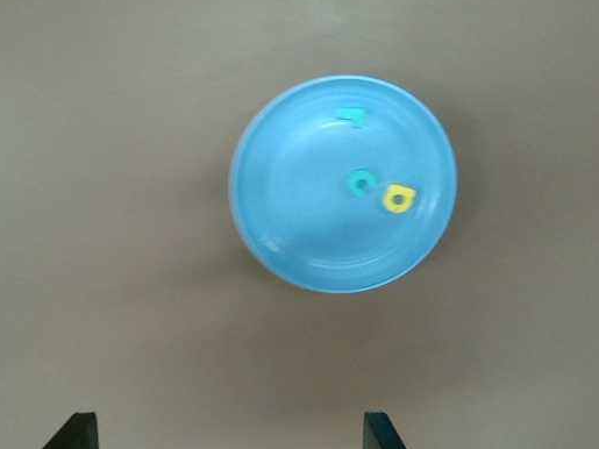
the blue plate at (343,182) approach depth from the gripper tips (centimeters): 26.0
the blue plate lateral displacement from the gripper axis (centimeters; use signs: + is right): 8.6
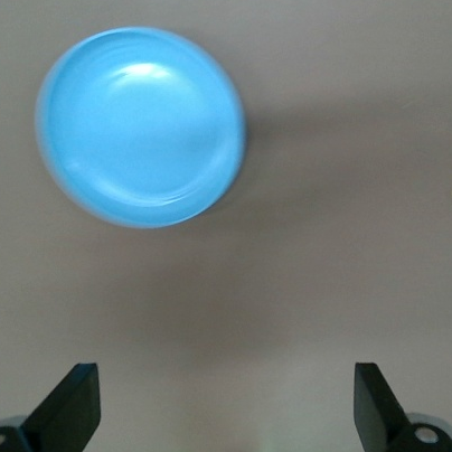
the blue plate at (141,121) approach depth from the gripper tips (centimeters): 28.8
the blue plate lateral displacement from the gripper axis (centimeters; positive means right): -10.6
